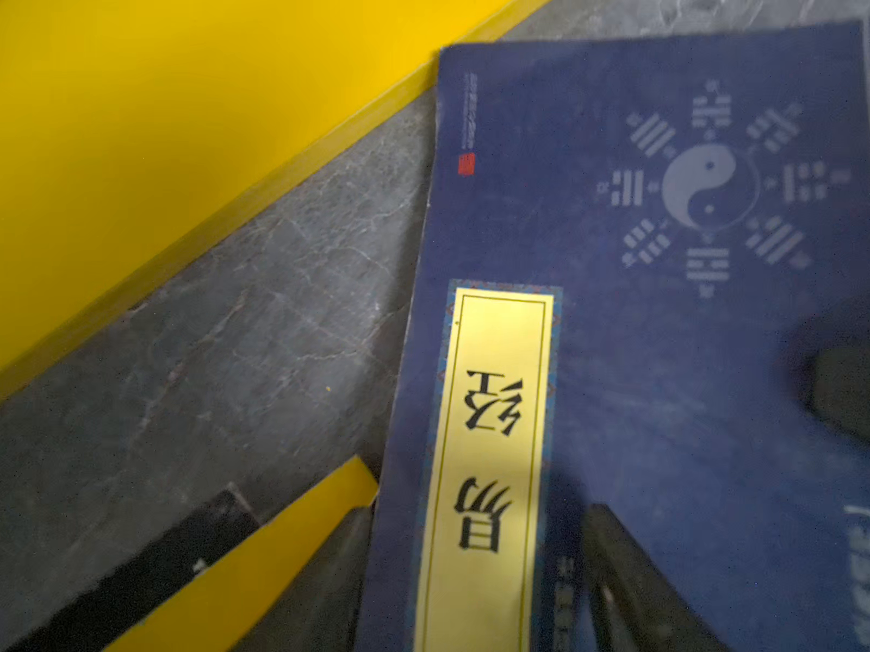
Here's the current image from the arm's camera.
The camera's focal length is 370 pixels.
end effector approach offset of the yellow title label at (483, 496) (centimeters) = 0.9
